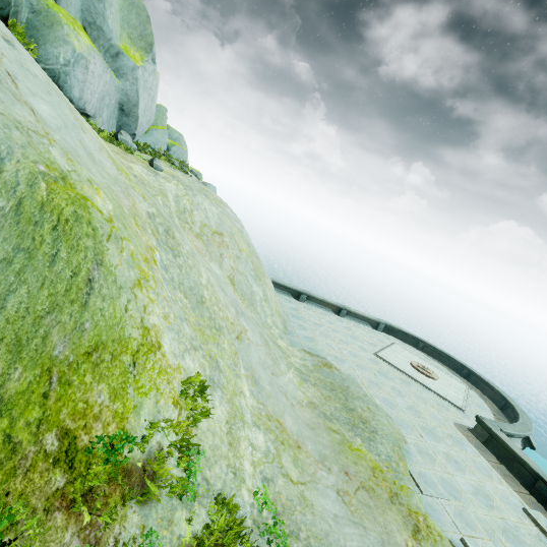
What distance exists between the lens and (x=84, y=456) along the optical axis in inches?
180

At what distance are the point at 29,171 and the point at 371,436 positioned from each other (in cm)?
1156

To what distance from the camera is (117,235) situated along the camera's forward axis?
5.76 meters

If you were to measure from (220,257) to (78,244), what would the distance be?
10029 millimetres

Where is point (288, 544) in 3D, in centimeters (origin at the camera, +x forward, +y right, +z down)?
(596, 28, 515)

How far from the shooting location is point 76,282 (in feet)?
16.0

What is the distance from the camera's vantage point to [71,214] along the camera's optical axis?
189 inches

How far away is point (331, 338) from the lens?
20.5 metres

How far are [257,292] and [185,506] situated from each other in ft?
39.9

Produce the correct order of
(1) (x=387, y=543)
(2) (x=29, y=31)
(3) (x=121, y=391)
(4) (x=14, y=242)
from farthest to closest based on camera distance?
(2) (x=29, y=31)
(1) (x=387, y=543)
(3) (x=121, y=391)
(4) (x=14, y=242)

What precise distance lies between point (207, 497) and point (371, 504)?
467 cm

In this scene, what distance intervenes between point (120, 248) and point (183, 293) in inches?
97.0

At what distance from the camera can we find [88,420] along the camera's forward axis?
4.71m

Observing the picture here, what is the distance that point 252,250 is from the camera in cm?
1964

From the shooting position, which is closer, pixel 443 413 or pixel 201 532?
pixel 201 532

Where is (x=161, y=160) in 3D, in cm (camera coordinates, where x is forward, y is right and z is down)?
(1797, -615, -615)

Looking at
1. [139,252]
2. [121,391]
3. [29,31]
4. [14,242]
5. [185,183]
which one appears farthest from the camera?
[185,183]

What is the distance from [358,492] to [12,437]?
772 cm

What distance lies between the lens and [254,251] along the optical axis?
2028 centimetres

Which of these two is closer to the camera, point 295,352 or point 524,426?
point 295,352

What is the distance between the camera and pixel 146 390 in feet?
18.1

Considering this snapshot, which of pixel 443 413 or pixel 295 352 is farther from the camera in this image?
pixel 443 413

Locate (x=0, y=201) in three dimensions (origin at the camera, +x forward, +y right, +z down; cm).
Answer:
(436, -367, -95)
